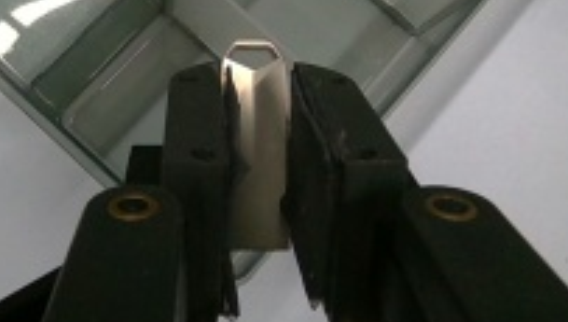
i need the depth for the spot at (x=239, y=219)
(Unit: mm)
97 mm
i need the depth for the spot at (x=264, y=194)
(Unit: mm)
97 mm
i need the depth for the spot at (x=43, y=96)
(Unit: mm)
141 mm
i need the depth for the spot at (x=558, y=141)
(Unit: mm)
201 mm
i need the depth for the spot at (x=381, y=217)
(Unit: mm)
78 mm
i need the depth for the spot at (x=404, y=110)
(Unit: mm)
192 mm
